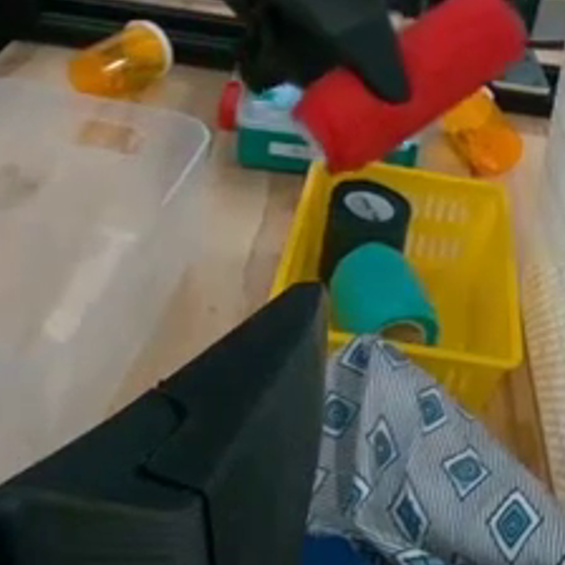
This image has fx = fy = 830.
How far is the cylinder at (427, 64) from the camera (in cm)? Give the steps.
Actual size ≈ 10.0 cm
Opposite edges: (315, 140), (512, 8)
Size in the image = √((512 − 315)² + (140 − 8)²) = 237 px
Depth = focal length × actual size / size in the image = 830 × 10.0 / 237 = 35.0 cm
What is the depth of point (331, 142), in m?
0.348
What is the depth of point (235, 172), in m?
0.557
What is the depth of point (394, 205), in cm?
45.0
